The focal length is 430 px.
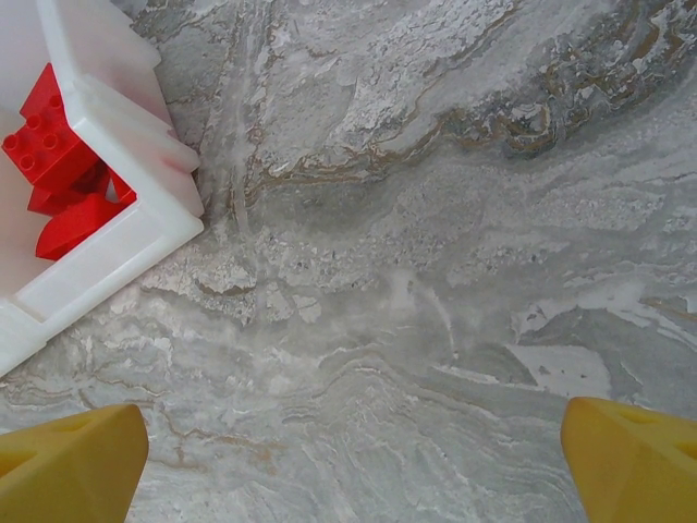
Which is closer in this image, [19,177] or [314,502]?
[314,502]

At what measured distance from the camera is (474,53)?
0.630 ft

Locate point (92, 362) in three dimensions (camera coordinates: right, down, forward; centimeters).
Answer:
(-15.4, 6.0, 25.2)

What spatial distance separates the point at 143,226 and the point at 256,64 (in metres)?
0.12

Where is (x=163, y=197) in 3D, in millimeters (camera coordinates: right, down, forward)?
(-84, -29, 192)

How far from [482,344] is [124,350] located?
19.8cm

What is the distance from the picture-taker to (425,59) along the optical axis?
0.20 metres

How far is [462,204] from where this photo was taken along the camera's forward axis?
18.1cm

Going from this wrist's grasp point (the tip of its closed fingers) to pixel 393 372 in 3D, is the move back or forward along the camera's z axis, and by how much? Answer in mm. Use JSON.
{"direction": "forward", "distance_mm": 86}

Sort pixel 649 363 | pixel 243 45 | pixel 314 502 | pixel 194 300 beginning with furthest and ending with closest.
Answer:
pixel 243 45 > pixel 194 300 > pixel 314 502 > pixel 649 363

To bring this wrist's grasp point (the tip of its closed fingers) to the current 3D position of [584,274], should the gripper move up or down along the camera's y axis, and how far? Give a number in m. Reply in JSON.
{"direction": "up", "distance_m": 0.031}

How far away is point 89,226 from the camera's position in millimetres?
222

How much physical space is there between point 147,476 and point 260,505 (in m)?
0.07

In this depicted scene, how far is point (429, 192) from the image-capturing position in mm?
188

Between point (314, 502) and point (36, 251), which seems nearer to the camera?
point (314, 502)

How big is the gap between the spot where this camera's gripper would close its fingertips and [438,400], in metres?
0.09

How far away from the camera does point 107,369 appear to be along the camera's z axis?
9.70 inches

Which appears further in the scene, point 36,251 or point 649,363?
point 36,251

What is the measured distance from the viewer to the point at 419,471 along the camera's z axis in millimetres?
168

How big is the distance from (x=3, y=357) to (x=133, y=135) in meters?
0.15

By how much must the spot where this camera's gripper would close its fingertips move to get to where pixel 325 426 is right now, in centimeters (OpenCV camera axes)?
(-1.2, 3.7, 9.3)

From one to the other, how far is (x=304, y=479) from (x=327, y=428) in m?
0.03

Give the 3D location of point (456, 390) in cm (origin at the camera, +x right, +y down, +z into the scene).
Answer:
(4.2, 5.1, 16.8)

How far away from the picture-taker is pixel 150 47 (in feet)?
0.88

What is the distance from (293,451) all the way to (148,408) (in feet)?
0.30

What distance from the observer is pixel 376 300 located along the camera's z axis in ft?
0.62

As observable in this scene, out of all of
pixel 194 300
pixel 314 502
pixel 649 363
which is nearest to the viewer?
pixel 649 363
